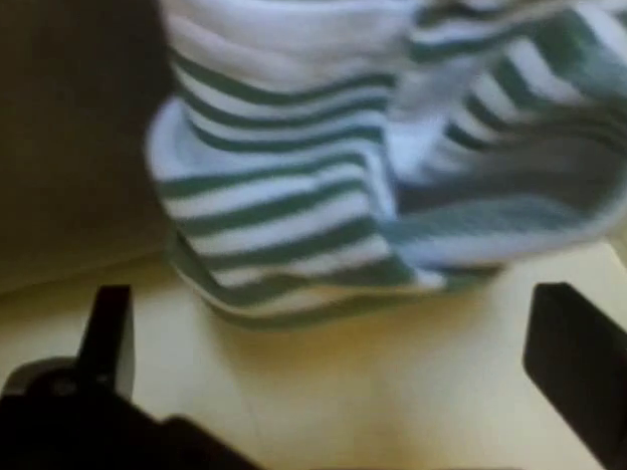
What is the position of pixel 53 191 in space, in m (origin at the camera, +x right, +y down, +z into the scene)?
(-0.120, -0.020, 0.329)

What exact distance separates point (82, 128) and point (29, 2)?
0.061m

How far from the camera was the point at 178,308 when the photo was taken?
1.426ft

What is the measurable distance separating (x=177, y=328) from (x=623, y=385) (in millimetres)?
322

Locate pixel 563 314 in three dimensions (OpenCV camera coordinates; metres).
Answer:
(0.048, 0.016, 0.155)

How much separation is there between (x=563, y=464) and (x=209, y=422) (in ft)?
0.650

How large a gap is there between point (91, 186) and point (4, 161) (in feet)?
0.137

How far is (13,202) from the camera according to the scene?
32.8 cm

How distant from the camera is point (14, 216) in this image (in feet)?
1.086

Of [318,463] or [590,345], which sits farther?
[318,463]

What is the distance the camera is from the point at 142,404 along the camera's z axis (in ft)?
1.337

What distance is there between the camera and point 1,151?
0.319 metres

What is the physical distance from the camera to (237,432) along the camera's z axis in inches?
16.25

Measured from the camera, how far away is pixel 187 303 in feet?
1.436

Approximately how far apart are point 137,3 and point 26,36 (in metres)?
0.052

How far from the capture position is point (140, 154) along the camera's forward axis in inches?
13.03

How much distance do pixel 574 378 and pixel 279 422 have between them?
0.944 ft

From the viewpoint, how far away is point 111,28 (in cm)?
32.0

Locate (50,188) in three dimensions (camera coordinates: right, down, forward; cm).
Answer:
(-12.2, -2.2, 32.8)
